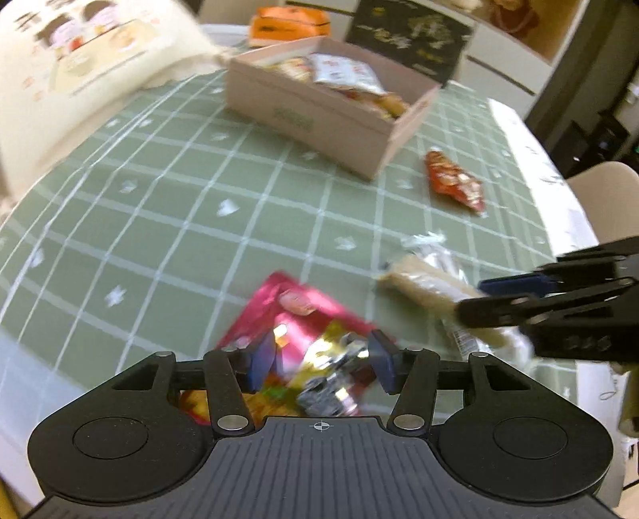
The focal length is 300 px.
Find the distance between the spot at [227, 88] and the camera. In inches, please.
~11.2 in
depth from camera for the spot at [393, 141]
In inches, please.
~9.7 in
Depth of the spot at [129, 442] from the viewer? In inches, please.
~1.8 in
